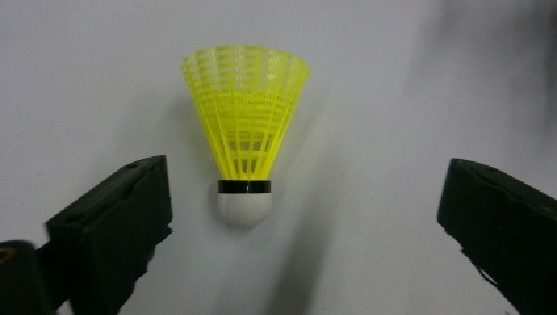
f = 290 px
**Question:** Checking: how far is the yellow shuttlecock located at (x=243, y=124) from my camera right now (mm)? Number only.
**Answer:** 127

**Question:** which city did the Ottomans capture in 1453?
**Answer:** The Ottomans captured Constantinople.

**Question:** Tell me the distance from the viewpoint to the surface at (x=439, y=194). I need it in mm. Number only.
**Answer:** 166

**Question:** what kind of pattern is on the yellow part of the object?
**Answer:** open grid mesh

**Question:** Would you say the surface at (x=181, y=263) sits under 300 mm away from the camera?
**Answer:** Yes.

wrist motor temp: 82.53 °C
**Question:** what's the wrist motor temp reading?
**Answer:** 82.53 °C

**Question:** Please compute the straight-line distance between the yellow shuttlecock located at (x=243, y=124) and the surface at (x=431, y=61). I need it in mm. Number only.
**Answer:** 150

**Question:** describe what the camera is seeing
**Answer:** A yellow shuttlecock with a white tip lies on a plain pale surface, with dark gripper fingers on either side.

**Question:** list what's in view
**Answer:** A shuttlecock, two dark gripper fingers and a pale surface.

